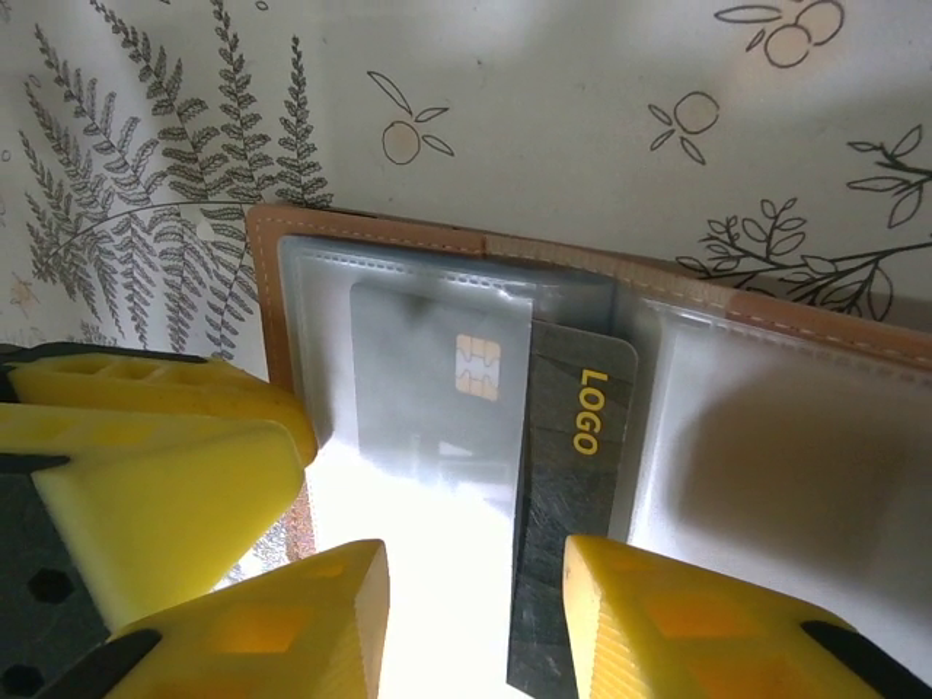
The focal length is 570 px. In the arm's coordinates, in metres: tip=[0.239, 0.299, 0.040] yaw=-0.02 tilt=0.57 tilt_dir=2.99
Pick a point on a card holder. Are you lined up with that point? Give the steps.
Card holder: at (775, 465)
Where the gripper would land: (524, 511)
Offset right in the picture ~ 0.039 m
Offset up in the picture ~ 0.018 m
Picture right, in the arm's axes = (cos(yaw), sin(yaw)) = (cos(-0.02), sin(-0.02)) = (1.000, -0.020)
Picture up, in the arm's axes = (-sin(yaw), cos(yaw)) = (0.020, 1.000)
Move = offset right * picture right + offset up * picture up = 0.039 * (1.000, -0.020) + 0.018 * (0.020, 1.000) = (0.039, 0.017) m
Goal = tip + move = (0.239, 0.299) + (0.039, 0.017) = (0.278, 0.316) m
Distance to move = sqrt(0.039**2 + 0.017**2) = 0.043 m
Lined up (within 0.02 m)? 0.043 >= 0.02, so no
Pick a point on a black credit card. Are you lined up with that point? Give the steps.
Black credit card: at (580, 372)
Where the gripper would land: (524, 511)
Offset right in the picture ~ 0.009 m
Offset up in the picture ~ 0.031 m
Picture right, in the arm's axes = (cos(yaw), sin(yaw)) = (cos(-0.02), sin(-0.02)) = (1.000, -0.020)
Picture up, in the arm's axes = (-sin(yaw), cos(yaw)) = (0.020, 1.000)
Move = offset right * picture right + offset up * picture up = 0.009 * (1.000, -0.020) + 0.031 * (0.020, 1.000) = (0.010, 0.031) m
Goal = tip + move = (0.239, 0.299) + (0.010, 0.031) = (0.249, 0.330) m
Distance to move = sqrt(0.010**2 + 0.031**2) = 0.033 m
Lined up (within 0.02 m)? 0.033 >= 0.02, so no
